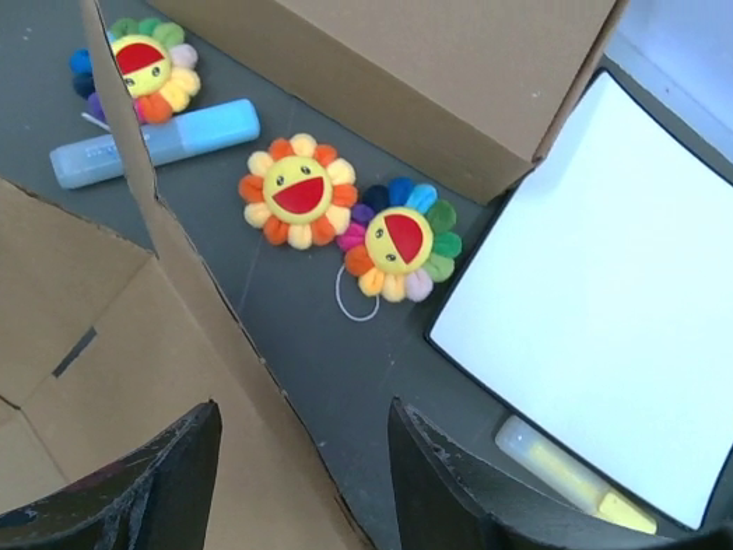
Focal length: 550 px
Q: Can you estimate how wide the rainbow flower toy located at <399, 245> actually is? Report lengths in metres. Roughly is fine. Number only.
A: 0.07
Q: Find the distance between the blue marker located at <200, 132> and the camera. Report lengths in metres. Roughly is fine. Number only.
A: 0.31
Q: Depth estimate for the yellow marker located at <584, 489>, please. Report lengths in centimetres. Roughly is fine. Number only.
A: 34
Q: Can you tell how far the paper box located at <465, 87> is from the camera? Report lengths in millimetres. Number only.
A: 290
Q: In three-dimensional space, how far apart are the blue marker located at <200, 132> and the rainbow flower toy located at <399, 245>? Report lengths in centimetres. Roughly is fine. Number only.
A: 13
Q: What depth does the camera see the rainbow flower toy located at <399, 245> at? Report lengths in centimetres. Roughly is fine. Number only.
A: 32
